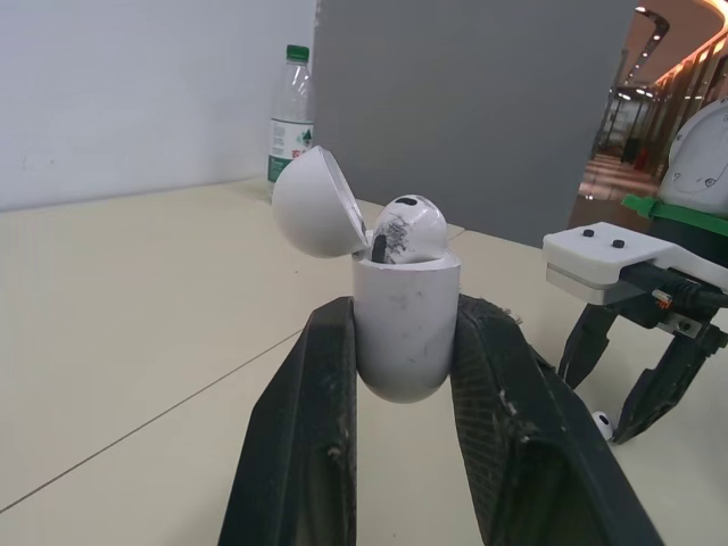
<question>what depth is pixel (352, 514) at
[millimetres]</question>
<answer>~64mm</answer>
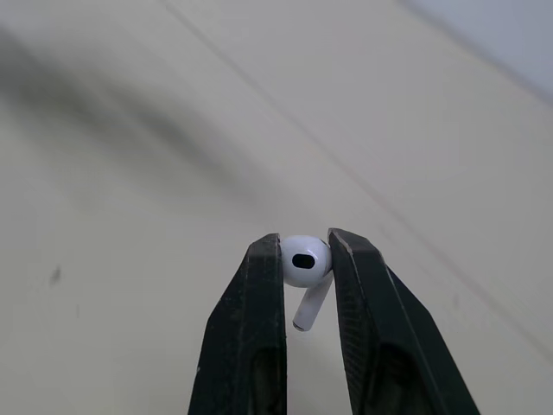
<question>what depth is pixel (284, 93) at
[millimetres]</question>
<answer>~315mm</answer>
